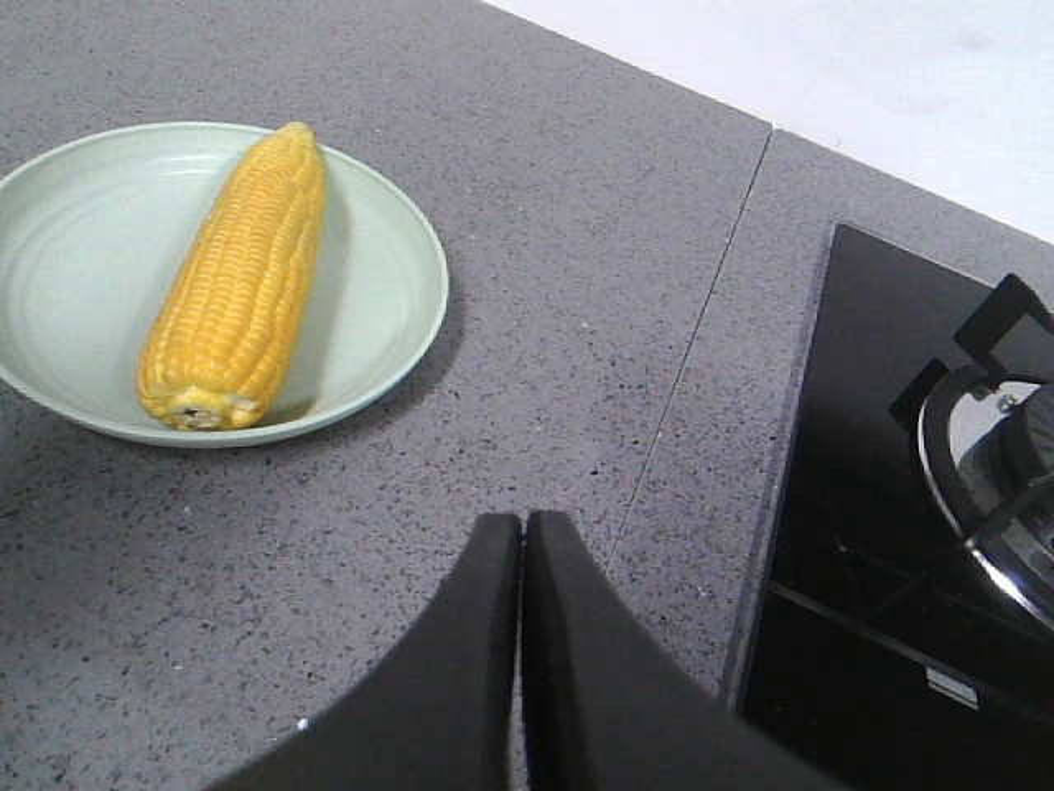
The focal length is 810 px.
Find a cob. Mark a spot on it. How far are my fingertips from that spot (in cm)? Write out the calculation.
Where the fingertips would meet: at (527, 574), depth ≈ 12.0 cm
Cob: at (214, 358), depth ≈ 28.8 cm
Ahead = object depth − fingertip depth = 28.8 − 12.0 = 16.8 cm
Right of the fingertips ≈ -11.0 cm
Down from the fingertips ≈ -3.5 cm
Total distance = √(ahead² + right² + down²) = √(16.8² + (-11.0)² + (-3.5)²) = 20.4 cm
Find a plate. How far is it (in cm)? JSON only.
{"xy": [101, 215], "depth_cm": 37.4}
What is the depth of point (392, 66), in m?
0.543
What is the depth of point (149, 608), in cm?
27.4
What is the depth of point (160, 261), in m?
0.369
